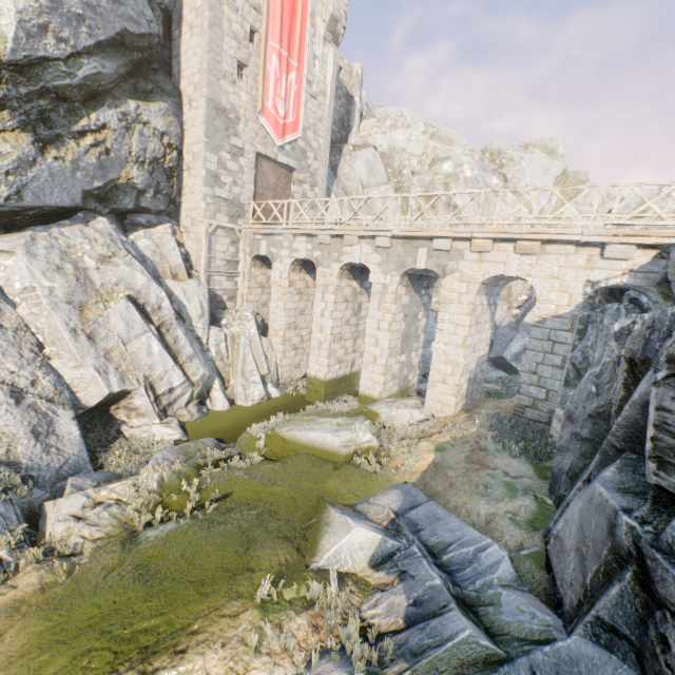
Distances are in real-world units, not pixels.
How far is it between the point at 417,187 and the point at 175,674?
31541 mm

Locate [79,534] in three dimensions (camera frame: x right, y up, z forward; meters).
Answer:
(-5.58, -4.26, 7.31)

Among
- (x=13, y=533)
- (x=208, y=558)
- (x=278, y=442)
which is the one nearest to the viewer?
(x=208, y=558)

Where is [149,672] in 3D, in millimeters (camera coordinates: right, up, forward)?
(-2552, -4538, 4574)

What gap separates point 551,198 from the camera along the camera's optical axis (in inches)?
1094

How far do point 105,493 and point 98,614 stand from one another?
3.37m

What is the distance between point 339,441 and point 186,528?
4524 mm

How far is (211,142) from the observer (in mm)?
16016

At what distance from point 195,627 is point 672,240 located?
1292cm

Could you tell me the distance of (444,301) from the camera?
1220 centimetres

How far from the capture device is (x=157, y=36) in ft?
48.1

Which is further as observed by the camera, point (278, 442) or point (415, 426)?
point (415, 426)

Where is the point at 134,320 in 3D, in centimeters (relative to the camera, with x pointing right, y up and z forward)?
(-743, 64, 1234)

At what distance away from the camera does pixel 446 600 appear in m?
5.22

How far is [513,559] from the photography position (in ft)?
21.1

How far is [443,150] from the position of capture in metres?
30.1

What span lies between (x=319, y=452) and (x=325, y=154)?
19.7m

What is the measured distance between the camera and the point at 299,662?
4625mm

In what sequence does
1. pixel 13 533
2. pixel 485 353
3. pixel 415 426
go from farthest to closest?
pixel 485 353, pixel 415 426, pixel 13 533

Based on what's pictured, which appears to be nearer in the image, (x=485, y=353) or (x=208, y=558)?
(x=208, y=558)

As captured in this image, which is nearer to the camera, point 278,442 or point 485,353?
point 278,442

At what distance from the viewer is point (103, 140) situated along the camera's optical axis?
1302 centimetres

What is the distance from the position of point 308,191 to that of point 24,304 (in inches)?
628
